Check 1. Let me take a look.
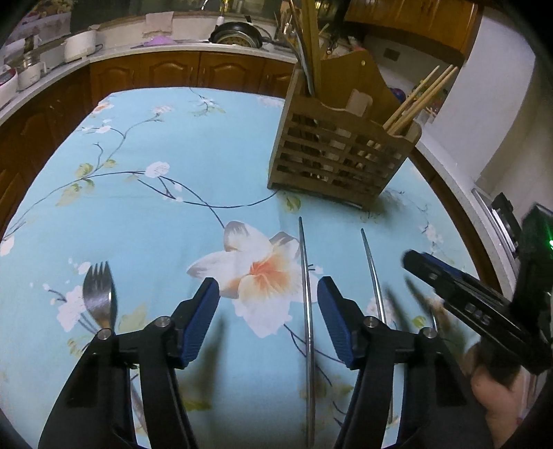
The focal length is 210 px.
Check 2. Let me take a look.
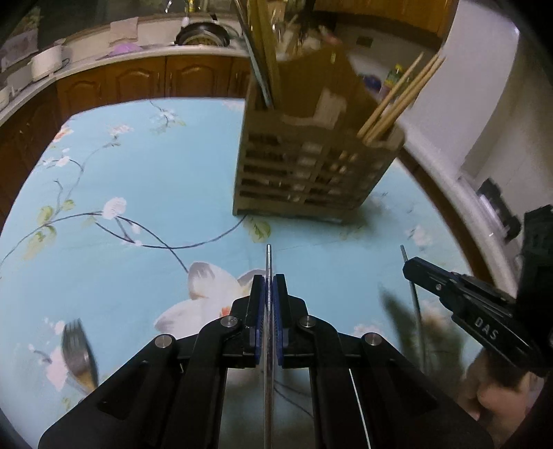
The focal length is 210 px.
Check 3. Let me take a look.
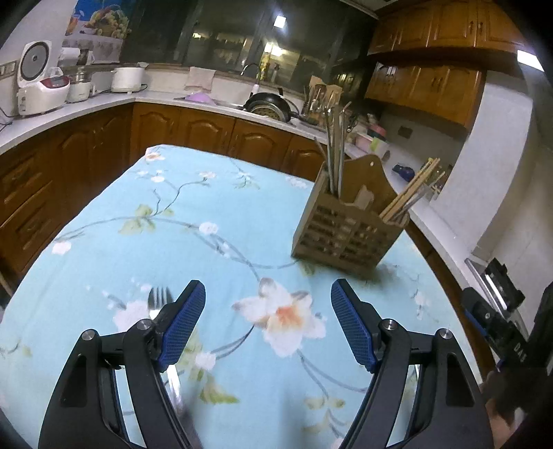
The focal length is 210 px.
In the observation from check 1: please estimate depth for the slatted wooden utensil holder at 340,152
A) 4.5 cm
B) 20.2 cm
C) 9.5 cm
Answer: B)
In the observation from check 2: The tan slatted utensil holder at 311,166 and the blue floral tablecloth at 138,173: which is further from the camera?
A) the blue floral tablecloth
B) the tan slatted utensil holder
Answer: A)
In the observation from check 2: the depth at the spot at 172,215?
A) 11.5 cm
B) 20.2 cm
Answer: B)
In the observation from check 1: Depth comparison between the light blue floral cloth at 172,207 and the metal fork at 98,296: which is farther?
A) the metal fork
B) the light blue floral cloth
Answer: B)
